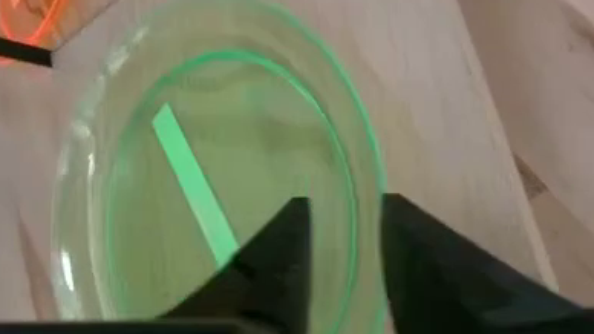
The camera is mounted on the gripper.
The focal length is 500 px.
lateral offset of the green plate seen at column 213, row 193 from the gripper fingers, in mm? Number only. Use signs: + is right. -42
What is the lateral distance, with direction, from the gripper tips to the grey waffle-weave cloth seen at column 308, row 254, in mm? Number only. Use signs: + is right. Not in this picture.
